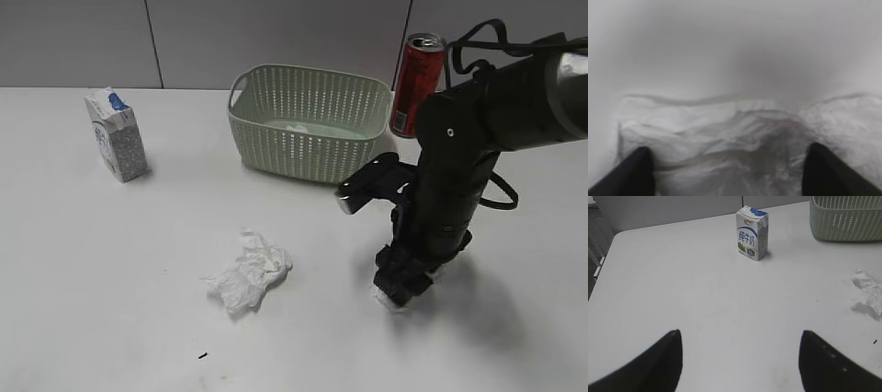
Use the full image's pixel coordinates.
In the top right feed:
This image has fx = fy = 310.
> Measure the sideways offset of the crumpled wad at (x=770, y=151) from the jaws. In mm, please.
Right by 15 millimeters
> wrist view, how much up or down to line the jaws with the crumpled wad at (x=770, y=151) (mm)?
Up by 9 millimeters
